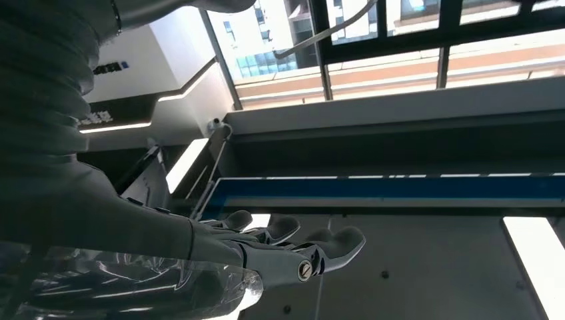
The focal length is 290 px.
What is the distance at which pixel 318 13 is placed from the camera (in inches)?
115.44

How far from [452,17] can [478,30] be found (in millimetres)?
277

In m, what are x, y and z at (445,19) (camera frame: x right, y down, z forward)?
(1.600, -1.418, 2.774)

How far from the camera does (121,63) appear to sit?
230.9 cm

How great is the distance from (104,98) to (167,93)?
57.7cm

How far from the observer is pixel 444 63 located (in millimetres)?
3014

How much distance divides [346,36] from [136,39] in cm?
209.0

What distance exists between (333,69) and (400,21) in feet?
2.747

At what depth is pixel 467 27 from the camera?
9.062 feet

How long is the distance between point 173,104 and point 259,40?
134.4cm

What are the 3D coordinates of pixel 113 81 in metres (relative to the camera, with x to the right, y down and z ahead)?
(-1.424, -0.698, 2.408)

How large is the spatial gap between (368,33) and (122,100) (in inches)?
100.03

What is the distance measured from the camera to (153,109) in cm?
253.1

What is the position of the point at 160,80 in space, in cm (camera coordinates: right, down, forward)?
(-102.2, -70.4, 240.0)

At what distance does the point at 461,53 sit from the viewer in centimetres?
295.1

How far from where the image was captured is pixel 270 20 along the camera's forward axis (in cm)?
311.1

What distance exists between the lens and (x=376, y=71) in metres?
3.293

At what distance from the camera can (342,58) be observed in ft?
10.590
